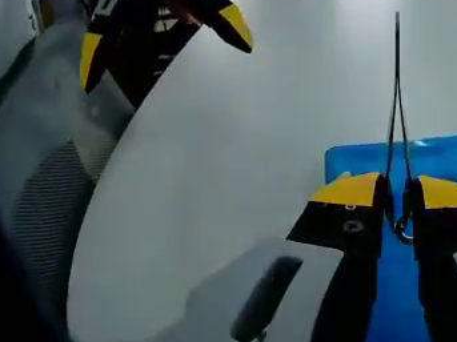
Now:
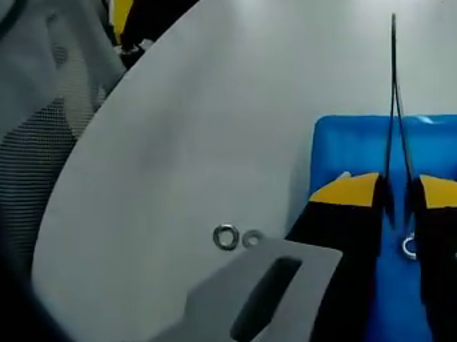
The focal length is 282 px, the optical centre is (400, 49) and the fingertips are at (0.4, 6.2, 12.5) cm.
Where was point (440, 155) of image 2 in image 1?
[430, 169]
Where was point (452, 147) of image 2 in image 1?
[439, 164]
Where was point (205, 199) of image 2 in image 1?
[229, 225]
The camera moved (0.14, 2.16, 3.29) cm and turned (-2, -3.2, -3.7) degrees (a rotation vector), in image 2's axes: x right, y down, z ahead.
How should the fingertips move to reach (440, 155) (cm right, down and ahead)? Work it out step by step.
In image 1: (430, 169)
Lens distortion: small
With the camera's turn undone = (430, 169) rotated by (2, 3.2, 3.7) degrees = (438, 160)
Disparity in y = 160 − 155 = 5 px, too small to triangulate
Depth ≈ 19.3 cm
Right of the camera ≈ 2.9 cm
Down from the camera ≈ 7.6 cm
Offset = (right, down, depth) − fingertips = (2.9, 7.6, 19.3) − (0.4, 6.2, 12.5) = (2.5, 1.4, 6.8) cm
Between the fingers? no
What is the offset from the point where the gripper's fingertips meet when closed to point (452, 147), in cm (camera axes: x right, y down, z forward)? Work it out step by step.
In image 1: (439, 164)
Lens distortion: small
With the camera's turn undone = (439, 164) rotated by (2, 3.2, 3.7) degrees = (447, 156)
Disparity in y = 156 − 147 = 9 px, too small to triangulate
Depth ≈ 19.1 cm
Right of the camera ≈ 3.7 cm
Down from the camera ≈ 7.0 cm
Offset = (right, down, depth) − fingertips = (3.7, 7.0, 19.1) − (0.4, 6.2, 12.5) = (3.3, 0.8, 6.6) cm
Between the fingers? no
